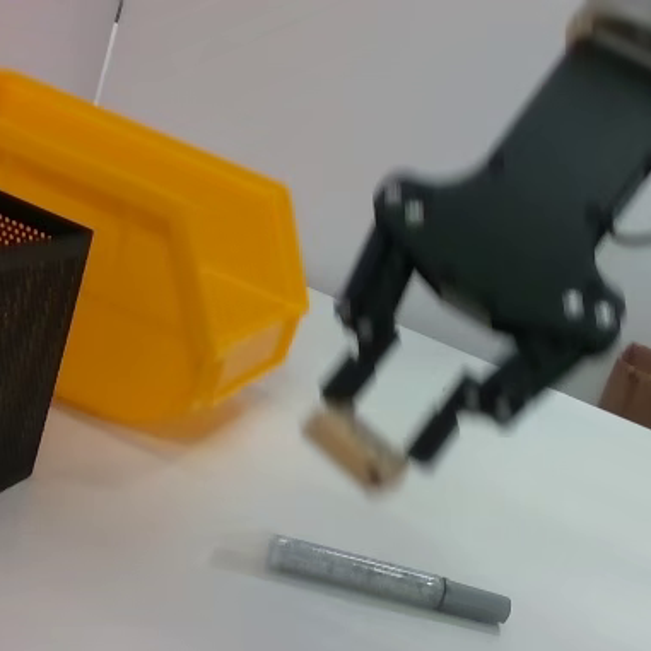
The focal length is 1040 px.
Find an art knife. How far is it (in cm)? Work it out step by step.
Position in the image: (388, 578)
Edge pixels: (267, 550), (510, 614)
Size in pixels = sqrt((510 - 267)^2 + (614 - 550)^2) = 251 px
True size: about 10.8 cm
Distance from the camera = focal length * true size / size in pixels = 1040 * 10.8 / 251 = 44.7 cm
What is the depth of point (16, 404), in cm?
39.6
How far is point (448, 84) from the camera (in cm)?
83.1
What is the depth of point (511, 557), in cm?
52.2
